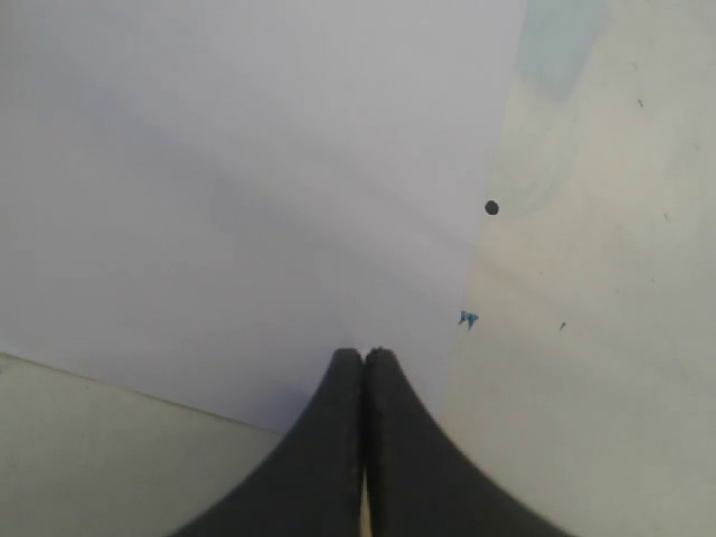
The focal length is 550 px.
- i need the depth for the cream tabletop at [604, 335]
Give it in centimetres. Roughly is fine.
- 15 cm.
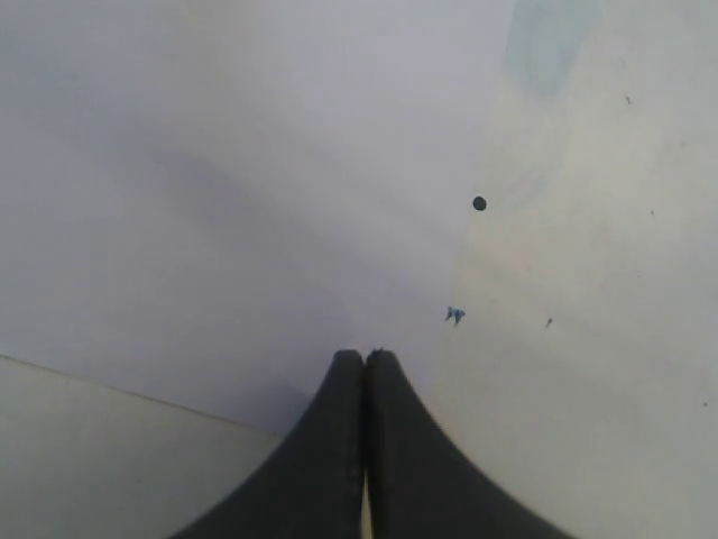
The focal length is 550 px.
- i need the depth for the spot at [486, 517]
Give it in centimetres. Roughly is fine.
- 6 cm.
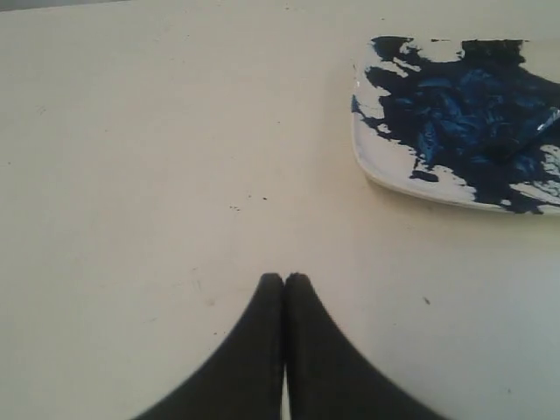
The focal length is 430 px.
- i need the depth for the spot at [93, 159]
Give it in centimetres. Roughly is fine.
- 36 cm.
